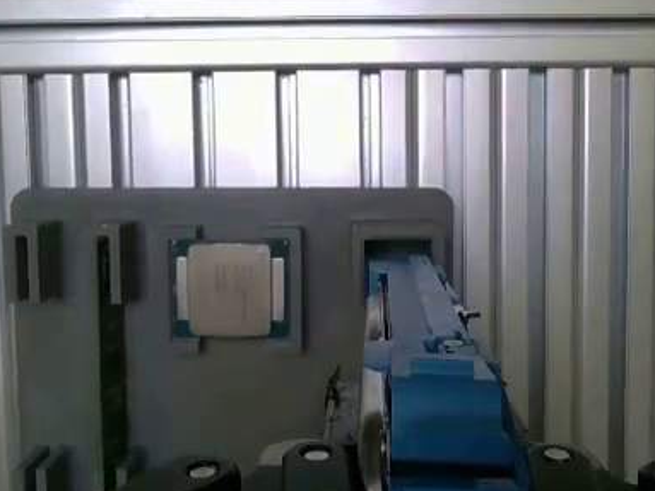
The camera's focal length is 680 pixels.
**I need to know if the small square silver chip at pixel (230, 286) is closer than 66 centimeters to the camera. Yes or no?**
yes

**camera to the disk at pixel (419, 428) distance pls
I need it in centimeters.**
around 11.9 centimeters

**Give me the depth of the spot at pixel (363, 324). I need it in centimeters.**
around 32.1 centimeters

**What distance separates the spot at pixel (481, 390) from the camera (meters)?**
around 0.123 meters

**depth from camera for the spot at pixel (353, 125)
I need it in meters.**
around 0.324 meters

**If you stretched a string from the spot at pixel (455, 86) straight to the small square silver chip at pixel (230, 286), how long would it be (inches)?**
around 5.6 inches

